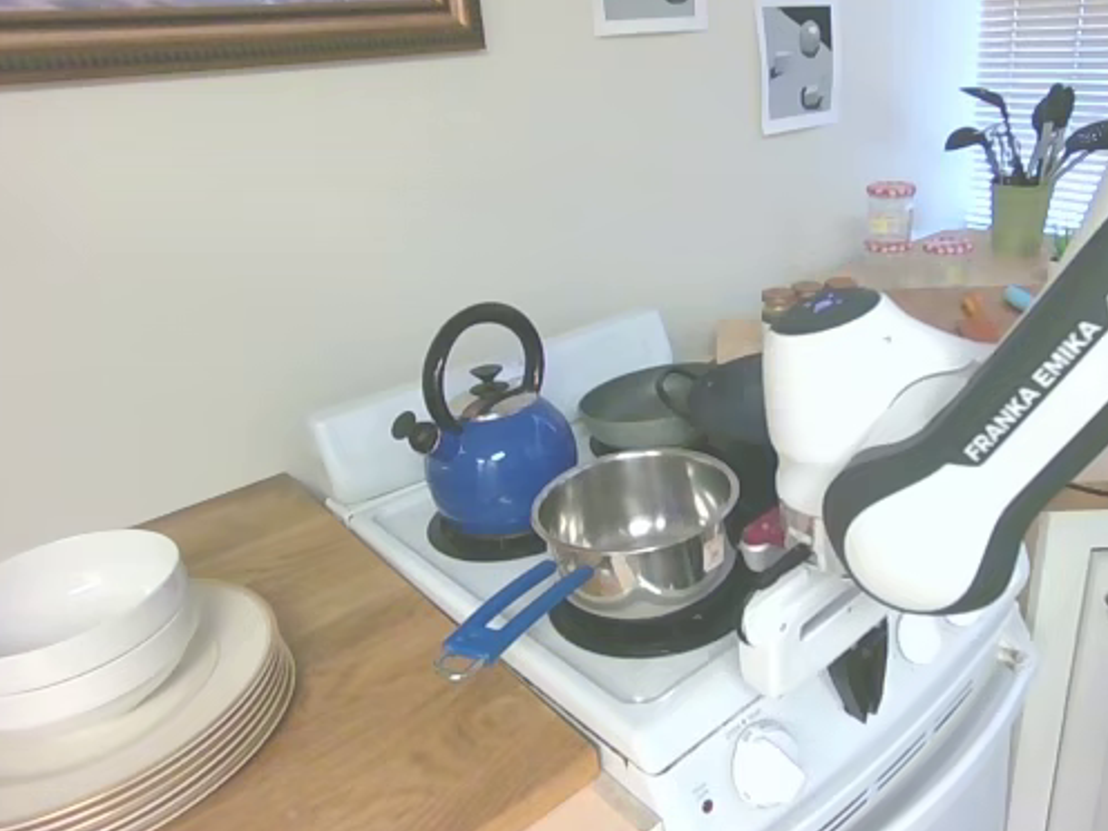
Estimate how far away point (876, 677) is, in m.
0.66
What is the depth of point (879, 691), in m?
0.67
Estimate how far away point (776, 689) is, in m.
0.57
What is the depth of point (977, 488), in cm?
39.9
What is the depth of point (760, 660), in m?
0.57
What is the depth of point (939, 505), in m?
0.41
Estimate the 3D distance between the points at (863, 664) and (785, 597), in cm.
12.7
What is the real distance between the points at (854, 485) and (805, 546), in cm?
14.8
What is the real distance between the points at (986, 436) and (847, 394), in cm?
12.9
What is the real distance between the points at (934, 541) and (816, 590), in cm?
17.4
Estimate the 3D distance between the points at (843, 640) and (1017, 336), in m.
0.31
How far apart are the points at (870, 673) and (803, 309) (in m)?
0.30
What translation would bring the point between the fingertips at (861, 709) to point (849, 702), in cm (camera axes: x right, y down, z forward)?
-1.2, -1.0, -1.4
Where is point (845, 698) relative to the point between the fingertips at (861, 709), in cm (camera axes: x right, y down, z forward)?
-1.5, -1.3, -1.2
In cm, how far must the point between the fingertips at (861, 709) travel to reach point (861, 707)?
2.6
